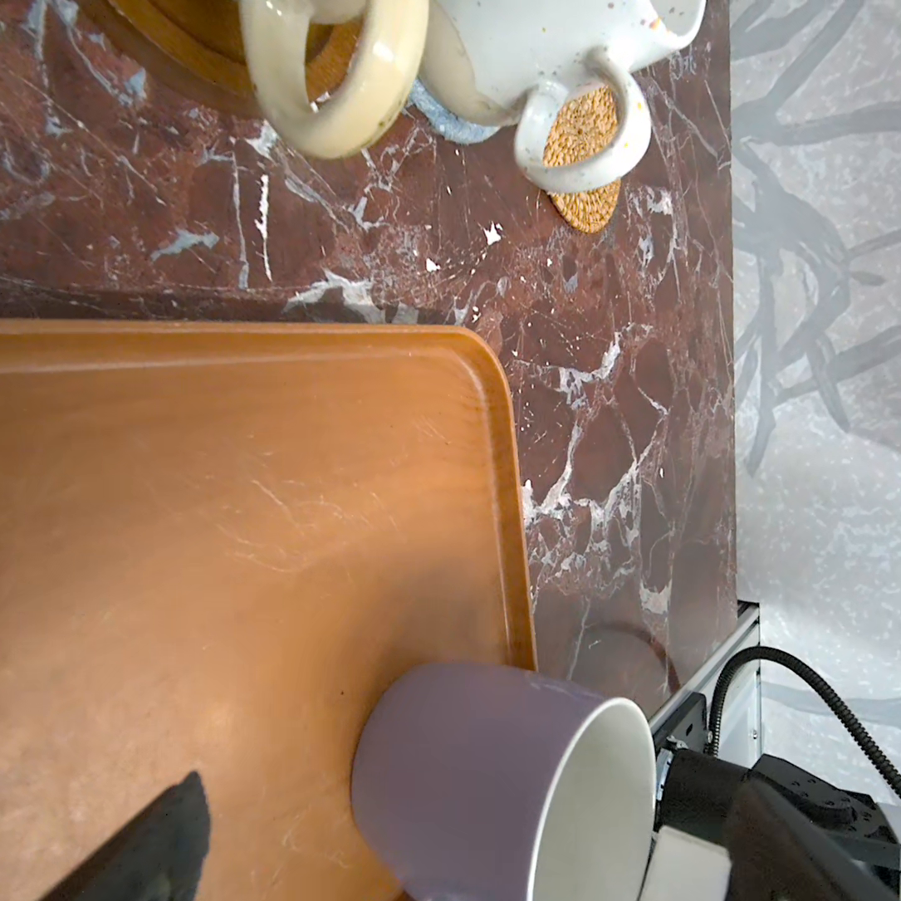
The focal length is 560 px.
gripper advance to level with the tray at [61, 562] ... 61 mm
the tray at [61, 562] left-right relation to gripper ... left
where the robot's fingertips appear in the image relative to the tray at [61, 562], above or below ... below
